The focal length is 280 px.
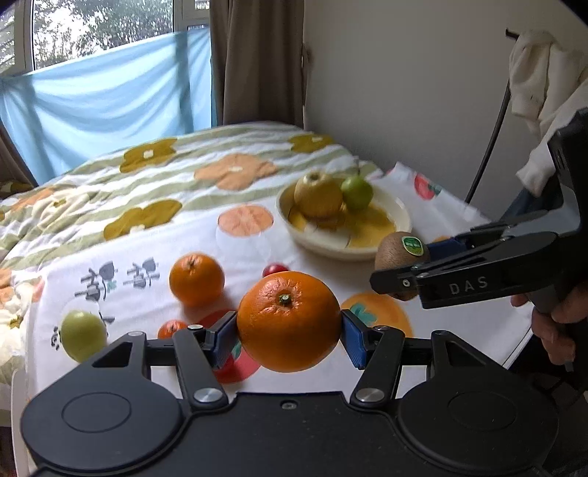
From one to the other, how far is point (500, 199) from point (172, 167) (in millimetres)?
1173

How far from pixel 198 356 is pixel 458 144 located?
1017mm

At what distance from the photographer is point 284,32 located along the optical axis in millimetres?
1160

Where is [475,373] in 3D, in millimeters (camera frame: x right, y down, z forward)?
(55, 35, 62)

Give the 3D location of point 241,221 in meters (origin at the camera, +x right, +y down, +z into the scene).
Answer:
(-0.073, -0.051, 0.412)

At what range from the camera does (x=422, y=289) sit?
139mm

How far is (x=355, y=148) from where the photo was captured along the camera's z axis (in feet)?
4.099

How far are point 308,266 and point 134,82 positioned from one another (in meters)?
1.515

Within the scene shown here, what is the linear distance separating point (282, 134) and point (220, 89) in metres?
0.514

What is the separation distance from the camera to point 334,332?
0.422 ft

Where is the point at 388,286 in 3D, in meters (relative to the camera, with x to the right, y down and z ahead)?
(0.068, 0.022, 0.180)

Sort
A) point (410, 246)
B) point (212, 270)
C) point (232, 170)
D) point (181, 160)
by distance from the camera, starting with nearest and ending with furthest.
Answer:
point (410, 246) < point (212, 270) < point (232, 170) < point (181, 160)

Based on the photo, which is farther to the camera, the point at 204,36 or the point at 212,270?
the point at 204,36

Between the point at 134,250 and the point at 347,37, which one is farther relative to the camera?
the point at 347,37

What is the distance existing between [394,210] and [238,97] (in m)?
1.309

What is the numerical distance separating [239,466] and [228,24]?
1609 mm

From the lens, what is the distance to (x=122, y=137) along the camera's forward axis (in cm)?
125.9

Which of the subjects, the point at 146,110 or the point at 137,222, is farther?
the point at 146,110

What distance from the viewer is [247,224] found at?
40.6 cm

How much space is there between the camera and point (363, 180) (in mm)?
413

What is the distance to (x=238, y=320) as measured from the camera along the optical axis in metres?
0.133

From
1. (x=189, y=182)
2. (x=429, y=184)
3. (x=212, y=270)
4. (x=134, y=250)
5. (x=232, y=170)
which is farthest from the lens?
(x=232, y=170)

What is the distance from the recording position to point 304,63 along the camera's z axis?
4.192 feet
